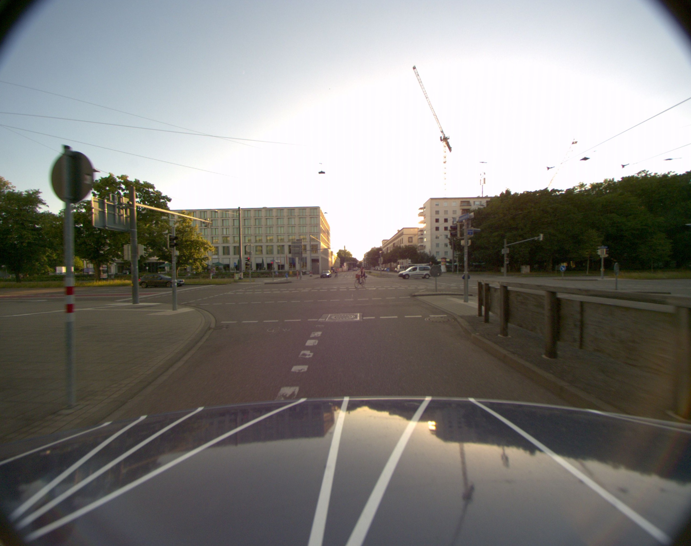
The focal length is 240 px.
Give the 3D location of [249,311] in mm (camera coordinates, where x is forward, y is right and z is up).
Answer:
(10514, -4199, -1538)

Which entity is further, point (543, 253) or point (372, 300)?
point (543, 253)

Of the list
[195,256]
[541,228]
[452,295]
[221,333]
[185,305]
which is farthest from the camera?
[541,228]

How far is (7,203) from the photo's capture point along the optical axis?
3742cm

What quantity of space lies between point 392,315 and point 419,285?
13.1m

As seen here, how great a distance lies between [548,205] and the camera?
40.8 metres

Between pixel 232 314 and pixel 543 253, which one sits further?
pixel 543 253

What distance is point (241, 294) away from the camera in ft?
59.5

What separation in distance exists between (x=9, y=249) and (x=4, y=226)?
3.90 meters

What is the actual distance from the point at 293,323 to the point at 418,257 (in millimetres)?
72156

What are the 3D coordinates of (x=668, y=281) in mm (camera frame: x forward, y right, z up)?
(22277, 29509, -515)

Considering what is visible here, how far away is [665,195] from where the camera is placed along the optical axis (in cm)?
4511

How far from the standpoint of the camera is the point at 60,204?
266cm

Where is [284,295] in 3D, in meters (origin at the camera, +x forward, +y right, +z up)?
(16.14, -4.17, -1.33)

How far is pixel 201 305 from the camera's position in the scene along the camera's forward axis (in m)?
13.1

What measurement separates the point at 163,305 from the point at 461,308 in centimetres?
1540

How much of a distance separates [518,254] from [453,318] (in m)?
44.9

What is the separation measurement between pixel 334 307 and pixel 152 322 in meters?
6.55

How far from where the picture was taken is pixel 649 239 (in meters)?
39.9

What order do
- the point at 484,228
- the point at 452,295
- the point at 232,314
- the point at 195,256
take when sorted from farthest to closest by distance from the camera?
1. the point at 484,228
2. the point at 195,256
3. the point at 452,295
4. the point at 232,314

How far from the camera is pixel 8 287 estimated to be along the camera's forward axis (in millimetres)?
28666

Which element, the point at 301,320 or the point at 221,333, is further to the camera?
the point at 301,320

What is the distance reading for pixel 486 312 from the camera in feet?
19.4
